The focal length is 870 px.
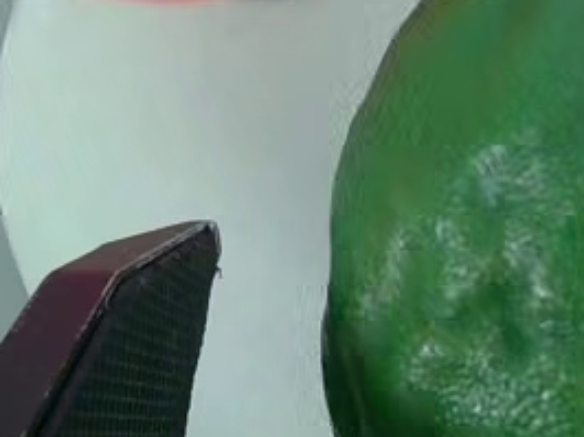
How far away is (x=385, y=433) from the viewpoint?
75 millimetres

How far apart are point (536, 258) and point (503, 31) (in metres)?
0.020

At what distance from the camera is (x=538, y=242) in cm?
6.7

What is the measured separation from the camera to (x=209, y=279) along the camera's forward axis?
4.04 inches

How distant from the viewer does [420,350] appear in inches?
2.82

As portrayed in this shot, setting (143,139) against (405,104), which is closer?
(405,104)

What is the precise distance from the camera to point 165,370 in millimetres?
89

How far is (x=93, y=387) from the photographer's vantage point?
0.072 m

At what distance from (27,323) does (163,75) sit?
0.298 ft

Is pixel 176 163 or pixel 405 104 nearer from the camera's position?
pixel 405 104

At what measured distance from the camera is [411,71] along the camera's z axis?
0.258 feet

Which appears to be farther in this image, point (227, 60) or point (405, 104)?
point (227, 60)

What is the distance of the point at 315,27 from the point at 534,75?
2.97 inches

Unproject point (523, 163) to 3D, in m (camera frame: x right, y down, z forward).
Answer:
(0.019, -0.004, 0.068)

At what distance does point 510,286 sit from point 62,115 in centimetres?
12.4

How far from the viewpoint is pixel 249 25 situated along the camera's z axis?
0.149m

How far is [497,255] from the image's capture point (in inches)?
2.69

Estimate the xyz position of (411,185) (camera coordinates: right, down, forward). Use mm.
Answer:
(10, -3, 74)

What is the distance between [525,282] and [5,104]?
0.142 m

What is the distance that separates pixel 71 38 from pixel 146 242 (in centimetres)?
9.3

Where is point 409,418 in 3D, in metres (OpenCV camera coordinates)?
(0.010, 0.017, 0.072)
